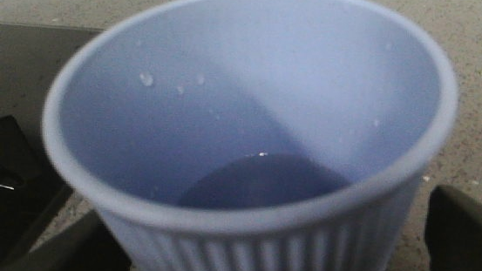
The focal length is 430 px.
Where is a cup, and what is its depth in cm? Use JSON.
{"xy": [206, 81], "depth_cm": 13.8}
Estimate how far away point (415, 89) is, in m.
0.110
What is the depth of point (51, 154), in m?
0.076
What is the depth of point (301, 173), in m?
0.157
